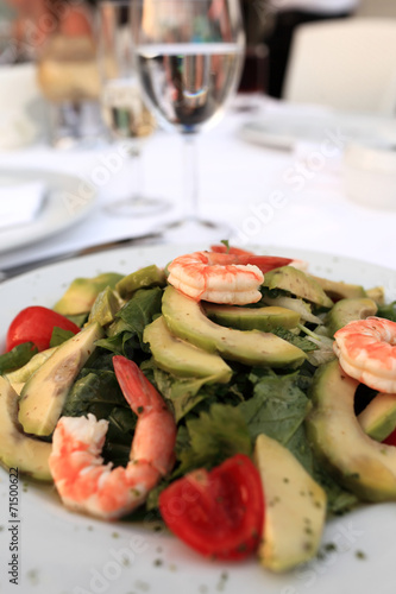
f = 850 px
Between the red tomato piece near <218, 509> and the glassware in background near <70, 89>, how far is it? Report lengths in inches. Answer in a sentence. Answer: From the glassware in background near <70, 89> to the red tomato piece near <218, 509> it is 24.0 in.
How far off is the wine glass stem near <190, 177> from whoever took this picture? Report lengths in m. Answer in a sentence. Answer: From the lens, the wine glass stem near <190, 177> is about 0.636 m away.
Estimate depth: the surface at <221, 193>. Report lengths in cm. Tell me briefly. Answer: The depth of the surface at <221, 193> is 70.9 cm.
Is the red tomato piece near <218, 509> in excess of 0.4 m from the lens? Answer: nope
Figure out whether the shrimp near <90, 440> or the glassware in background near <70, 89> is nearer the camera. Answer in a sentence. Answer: Weighing the glassware in background near <70, 89> against the shrimp near <90, 440> for camera distance, the nearer is the shrimp.
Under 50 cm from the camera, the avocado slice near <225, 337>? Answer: yep
